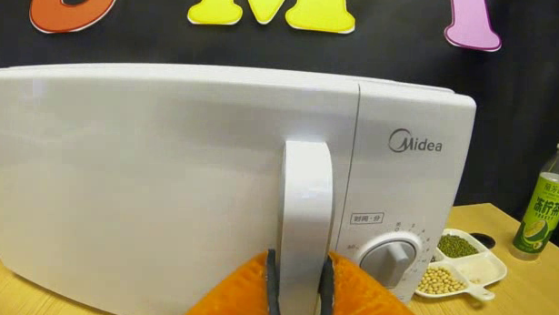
### which is deeper the small white dish at <460, 267> or the microwave at <200, 190>
A) the microwave B) the small white dish
B)

### So which is further, the round knob at <389, 252> or the green bottle at <545, 209>?
A) the green bottle B) the round knob
A)

### Now determine: the surface at <445, 31> or the door at <136, 182>, which is farther from the camera?
A) the surface at <445, 31> B) the door at <136, 182>
A)

